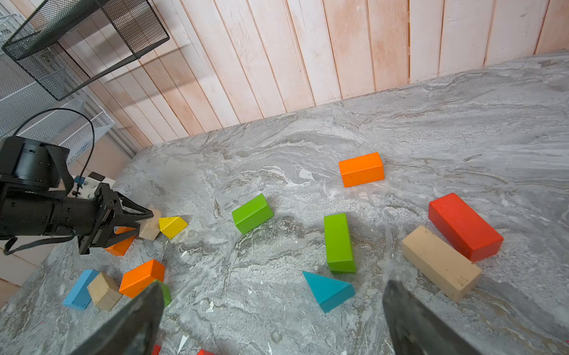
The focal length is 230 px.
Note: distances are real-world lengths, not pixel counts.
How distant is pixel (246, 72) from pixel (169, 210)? 36.0cm
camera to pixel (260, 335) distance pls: 27.3cm
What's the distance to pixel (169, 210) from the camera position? 50.9cm
